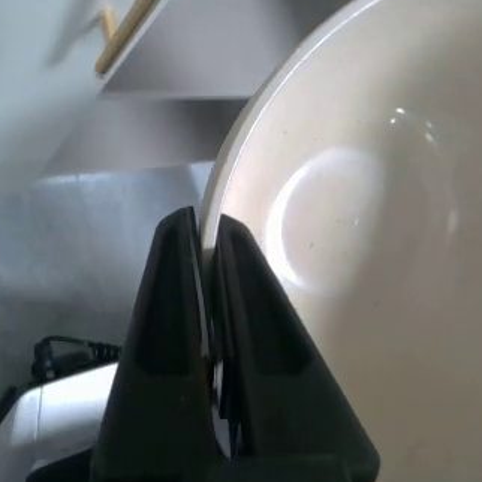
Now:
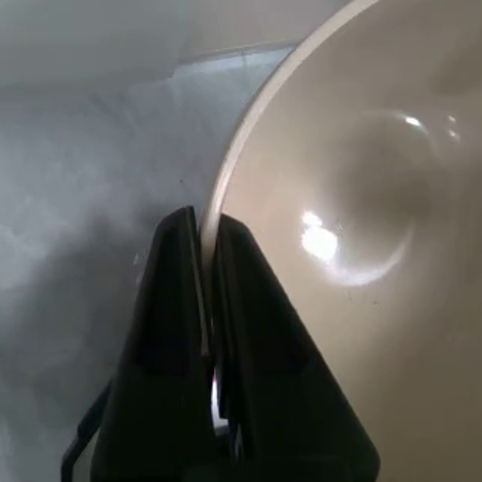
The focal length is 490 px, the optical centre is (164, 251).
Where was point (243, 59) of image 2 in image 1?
[76, 177]
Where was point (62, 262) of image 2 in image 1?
out of view
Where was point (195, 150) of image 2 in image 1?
[40, 243]
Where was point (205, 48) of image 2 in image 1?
[55, 171]
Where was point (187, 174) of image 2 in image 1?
[34, 262]
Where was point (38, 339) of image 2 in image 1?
out of view
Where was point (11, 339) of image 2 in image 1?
out of view
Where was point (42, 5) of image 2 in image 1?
out of view
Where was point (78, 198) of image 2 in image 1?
out of view
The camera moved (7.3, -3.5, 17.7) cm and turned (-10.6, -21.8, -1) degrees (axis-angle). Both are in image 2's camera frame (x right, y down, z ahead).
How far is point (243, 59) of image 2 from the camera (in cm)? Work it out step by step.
In image 1: (76, 177)
Lens distortion: small
Corrected for the turn = (76, 177) rotated by (10.6, 21.8, 1) degrees = (268, 79)
Parallax in x = 268 - 243 = 25 px
Pixels from centre = 268 - 164 = 104 px
Depth = (focal length · move right - pixels from centre · move ahead) / parallax = (490 · 7.3 - 104 · 17.7) / 25 = (3577 - 1840.8) / 25 = 1736.2 / 25 = 69.4 cm
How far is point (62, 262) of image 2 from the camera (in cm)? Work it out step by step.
In image 1: out of view, so can't triangulate
Depth by eye ≈ 68.4 cm
